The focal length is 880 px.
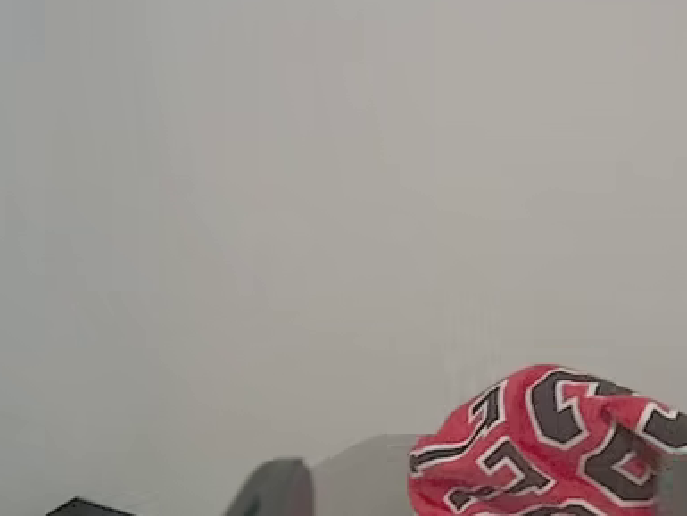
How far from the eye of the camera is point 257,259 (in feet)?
2.585

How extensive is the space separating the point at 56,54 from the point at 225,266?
0.225 metres

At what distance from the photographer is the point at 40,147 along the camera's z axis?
85.4 cm

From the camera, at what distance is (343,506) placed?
0.428 meters

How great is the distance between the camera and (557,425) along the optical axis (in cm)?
33.4

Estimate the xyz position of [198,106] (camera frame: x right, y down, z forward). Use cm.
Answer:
(-11.4, -12.3, 75.9)

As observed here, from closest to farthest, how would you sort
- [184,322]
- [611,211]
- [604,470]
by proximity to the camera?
1. [604,470]
2. [611,211]
3. [184,322]

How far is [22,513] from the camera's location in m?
1.014

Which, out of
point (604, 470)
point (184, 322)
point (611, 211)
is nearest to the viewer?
point (604, 470)

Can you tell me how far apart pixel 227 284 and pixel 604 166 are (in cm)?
35.5

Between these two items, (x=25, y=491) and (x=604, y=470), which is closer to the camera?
(x=604, y=470)

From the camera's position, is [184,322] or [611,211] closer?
[611,211]

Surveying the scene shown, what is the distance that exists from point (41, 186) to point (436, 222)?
38.8cm

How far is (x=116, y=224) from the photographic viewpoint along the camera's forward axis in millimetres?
851

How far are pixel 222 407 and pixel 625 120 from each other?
0.481 meters

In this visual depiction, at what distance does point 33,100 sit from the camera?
0.839 meters

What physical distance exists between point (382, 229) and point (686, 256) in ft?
0.803

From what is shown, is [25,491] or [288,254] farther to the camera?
[25,491]

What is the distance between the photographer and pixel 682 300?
64.4 centimetres

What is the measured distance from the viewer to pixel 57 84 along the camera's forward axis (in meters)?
0.814

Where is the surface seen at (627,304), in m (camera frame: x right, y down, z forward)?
(0.222, 0.035, 0.663)

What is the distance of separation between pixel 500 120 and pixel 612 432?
1.222ft

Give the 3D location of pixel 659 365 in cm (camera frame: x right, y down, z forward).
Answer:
(25.2, 8.5, 66.8)
